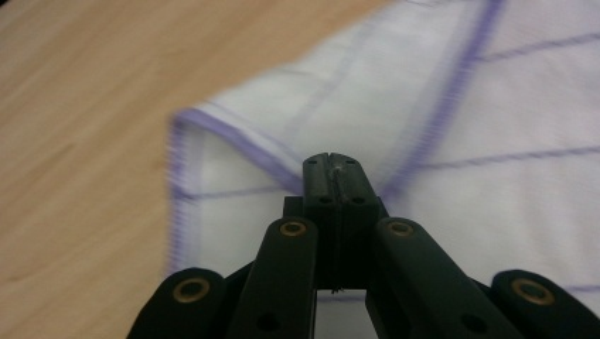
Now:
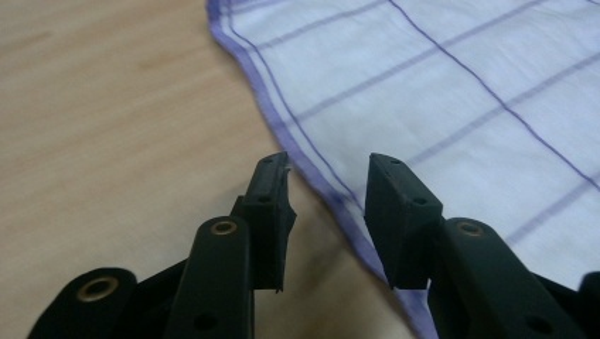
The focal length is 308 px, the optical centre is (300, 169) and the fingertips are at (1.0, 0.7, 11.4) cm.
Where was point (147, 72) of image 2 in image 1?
[160, 171]
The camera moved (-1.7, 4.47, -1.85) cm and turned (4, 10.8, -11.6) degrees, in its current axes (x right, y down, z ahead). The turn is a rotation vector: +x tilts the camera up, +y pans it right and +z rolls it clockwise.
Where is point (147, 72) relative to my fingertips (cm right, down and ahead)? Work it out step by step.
In image 1: (160, 171)
Lens distortion: small
Corrected for the turn = (160, 171) rotated by (-4, -10.8, 11.6) degrees = (83, 156)
Parallax in y = 156 - 72 = 84 px
Pixels from centre = 156 - 169 = -13 px
Depth = (focal length × move down - pixels from centre × move ahead) / parallax = (308 × 4.47 - (-13) × (-1.85)) / 84 = (1376.76 - 24.05) / 84 = 1352.71 / 84 = 16.1 cm
Right of the camera = (x - centre x) × depth / focal length = (147 - 300) × 16.1 / 308 = -8.0 cm
Down from the camera = (y - centre y) × depth / focal length = (72 - 169) × 16.1 / 308 = -5.1 cm
From the fingertips = (right, down, depth) - fingertips = (-8.0, -5.1, 16.1) - (1.0, 0.7, 11.4) = (-9.0, -5.8, 4.7) cm
Would closing now pinch that exact spot? no
